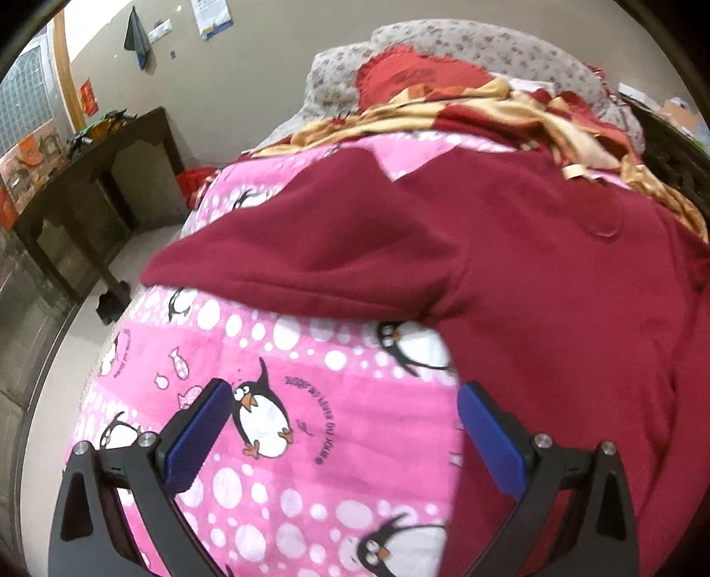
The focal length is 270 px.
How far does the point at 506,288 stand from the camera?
6.12 inches

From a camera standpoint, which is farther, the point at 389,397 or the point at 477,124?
the point at 477,124

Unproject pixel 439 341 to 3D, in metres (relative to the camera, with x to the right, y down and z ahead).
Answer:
(0.063, 0.025, 0.169)

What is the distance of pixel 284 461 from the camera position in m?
0.13

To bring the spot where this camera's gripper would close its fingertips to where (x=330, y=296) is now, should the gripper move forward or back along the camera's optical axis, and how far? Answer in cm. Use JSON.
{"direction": "forward", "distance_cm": 3.8}

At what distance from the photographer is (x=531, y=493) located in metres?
0.04

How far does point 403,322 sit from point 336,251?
0.214ft

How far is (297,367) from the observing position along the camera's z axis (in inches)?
6.48

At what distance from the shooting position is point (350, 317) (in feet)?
0.56

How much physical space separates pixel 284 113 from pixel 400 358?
1.32m

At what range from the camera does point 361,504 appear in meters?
0.12

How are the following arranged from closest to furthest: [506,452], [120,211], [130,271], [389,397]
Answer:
[506,452]
[389,397]
[130,271]
[120,211]

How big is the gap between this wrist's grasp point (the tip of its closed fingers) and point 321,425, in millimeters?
38

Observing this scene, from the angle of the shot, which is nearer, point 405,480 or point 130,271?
point 405,480

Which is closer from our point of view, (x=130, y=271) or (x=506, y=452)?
(x=506, y=452)

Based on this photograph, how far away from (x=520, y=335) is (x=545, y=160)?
0.737ft

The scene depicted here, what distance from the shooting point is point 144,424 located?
0.433 ft

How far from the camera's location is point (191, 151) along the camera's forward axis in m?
1.23

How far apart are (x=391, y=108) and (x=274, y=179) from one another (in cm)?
20.2

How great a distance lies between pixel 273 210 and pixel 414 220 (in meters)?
0.11

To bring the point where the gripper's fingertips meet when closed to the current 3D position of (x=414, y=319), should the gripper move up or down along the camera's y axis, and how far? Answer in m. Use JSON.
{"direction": "up", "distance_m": 0.024}

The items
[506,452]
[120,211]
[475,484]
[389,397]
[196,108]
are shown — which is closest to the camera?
[506,452]

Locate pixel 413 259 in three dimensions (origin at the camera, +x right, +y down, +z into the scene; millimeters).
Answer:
(46, -29, 174)

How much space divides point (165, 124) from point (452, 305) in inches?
68.44

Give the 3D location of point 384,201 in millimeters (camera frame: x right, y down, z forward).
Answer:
(28, -71, 178)

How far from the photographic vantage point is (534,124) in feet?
0.76

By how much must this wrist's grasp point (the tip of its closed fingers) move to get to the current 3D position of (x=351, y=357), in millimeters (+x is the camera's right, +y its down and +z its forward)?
(5, -1, 38)
